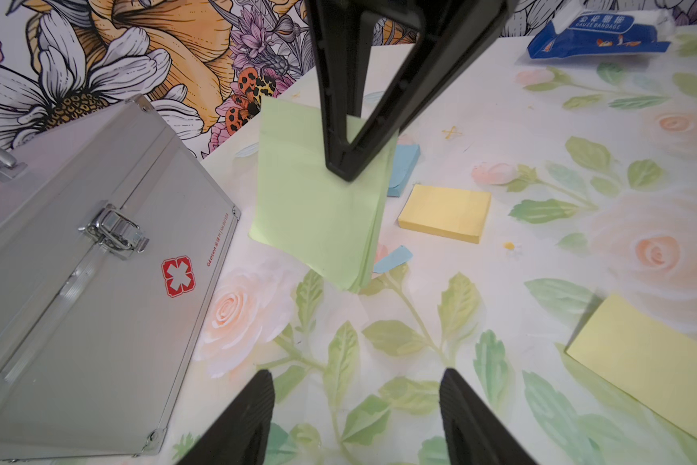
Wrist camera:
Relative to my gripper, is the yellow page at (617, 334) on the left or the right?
Right, no doubt.
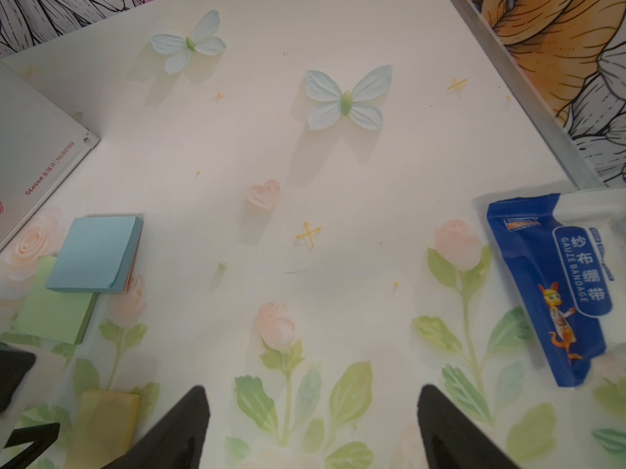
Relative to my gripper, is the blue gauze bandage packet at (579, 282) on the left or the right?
Right, no doubt.
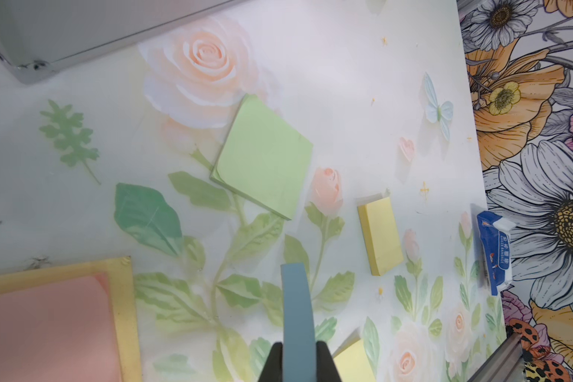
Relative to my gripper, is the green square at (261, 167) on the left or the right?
Left, no doubt.
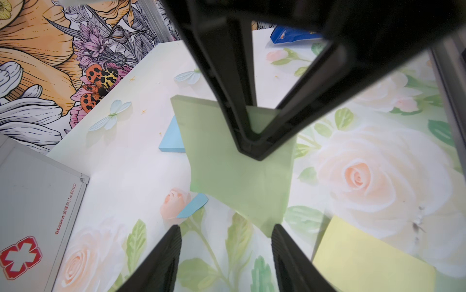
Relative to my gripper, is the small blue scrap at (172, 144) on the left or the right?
Left, no doubt.
